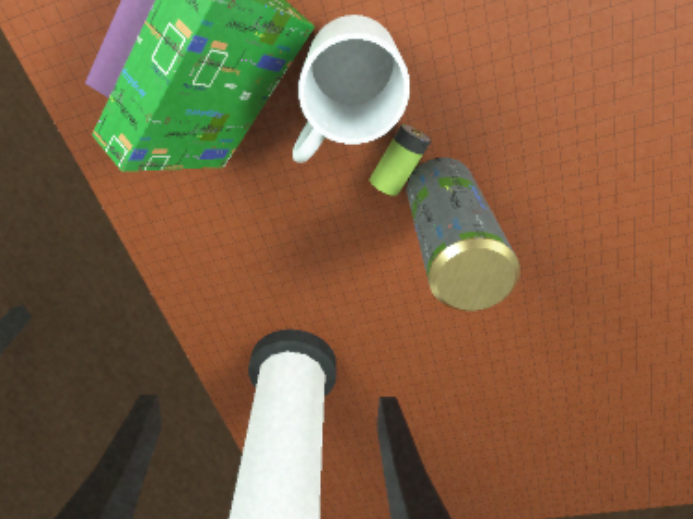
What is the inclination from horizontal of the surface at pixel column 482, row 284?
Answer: 0°
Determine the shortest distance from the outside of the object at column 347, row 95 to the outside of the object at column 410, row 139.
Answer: 25 millimetres
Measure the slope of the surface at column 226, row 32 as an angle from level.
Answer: 57°
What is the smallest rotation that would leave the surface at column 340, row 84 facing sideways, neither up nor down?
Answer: 90°
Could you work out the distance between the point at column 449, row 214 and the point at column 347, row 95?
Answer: 124 millimetres
